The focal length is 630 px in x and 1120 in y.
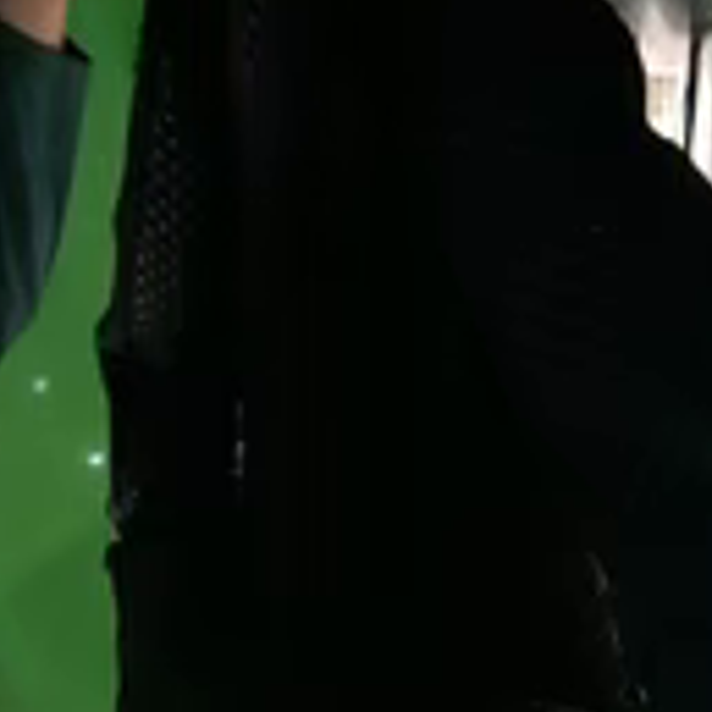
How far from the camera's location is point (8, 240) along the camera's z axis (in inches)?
28.45

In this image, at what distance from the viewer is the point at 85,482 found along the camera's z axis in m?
1.26

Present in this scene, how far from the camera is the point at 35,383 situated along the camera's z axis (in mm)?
1156

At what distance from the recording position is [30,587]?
1.19 meters
